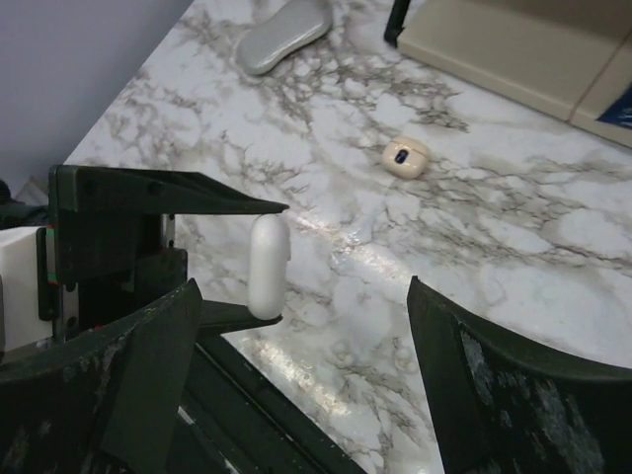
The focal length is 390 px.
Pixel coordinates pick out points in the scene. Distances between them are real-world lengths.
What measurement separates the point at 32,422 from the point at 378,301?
39.3 centimetres

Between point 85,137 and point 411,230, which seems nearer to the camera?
point 411,230

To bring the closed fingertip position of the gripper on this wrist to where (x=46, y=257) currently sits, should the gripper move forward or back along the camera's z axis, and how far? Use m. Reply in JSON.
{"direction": "forward", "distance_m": 0.048}

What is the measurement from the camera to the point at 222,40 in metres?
0.637

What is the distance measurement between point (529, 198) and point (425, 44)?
0.763 ft

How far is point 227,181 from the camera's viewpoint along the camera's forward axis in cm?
54.9

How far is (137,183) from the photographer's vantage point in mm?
208

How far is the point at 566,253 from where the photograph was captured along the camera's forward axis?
1.295 feet

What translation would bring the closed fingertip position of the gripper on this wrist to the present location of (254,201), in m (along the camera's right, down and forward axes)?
(-0.034, -0.043, 0.095)

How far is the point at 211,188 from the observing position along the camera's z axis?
0.266 metres

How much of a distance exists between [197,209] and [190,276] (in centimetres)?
31.9

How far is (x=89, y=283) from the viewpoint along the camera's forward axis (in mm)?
230

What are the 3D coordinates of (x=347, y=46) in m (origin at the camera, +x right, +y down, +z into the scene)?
(0.041, -0.277, 0.556)

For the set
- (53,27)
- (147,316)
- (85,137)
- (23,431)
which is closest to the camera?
(23,431)

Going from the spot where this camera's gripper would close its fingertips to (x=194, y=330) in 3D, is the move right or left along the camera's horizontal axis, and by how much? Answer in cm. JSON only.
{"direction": "left", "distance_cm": 3.9}

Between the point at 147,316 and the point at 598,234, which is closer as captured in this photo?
the point at 147,316

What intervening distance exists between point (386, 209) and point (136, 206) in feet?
1.031

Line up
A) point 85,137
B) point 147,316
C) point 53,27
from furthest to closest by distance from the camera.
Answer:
point 85,137 → point 53,27 → point 147,316

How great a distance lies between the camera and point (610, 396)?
46 millimetres

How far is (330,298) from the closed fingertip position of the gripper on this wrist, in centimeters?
31.0

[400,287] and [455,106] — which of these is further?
[455,106]

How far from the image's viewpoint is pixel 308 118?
1.770 feet

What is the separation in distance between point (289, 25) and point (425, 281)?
1.405ft

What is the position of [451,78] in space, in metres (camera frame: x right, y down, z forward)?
(0.170, -0.205, 0.492)

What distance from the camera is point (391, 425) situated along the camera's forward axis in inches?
15.60

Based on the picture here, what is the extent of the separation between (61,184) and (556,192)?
446 millimetres

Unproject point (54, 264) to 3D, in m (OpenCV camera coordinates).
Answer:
(-0.134, 0.013, 0.195)
